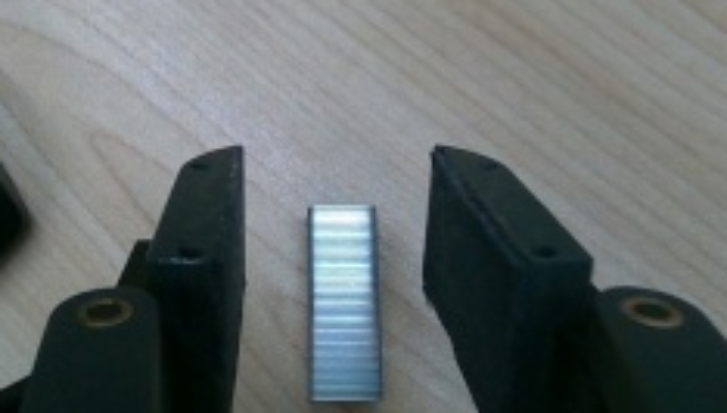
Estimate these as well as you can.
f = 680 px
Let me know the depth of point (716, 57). approximately 154 millimeters
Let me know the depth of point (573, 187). approximately 143 millimeters
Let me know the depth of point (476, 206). approximately 85 millimeters
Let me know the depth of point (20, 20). approximately 137 millimeters
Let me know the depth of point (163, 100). approximately 137 millimeters
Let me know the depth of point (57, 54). approximately 136 millimeters
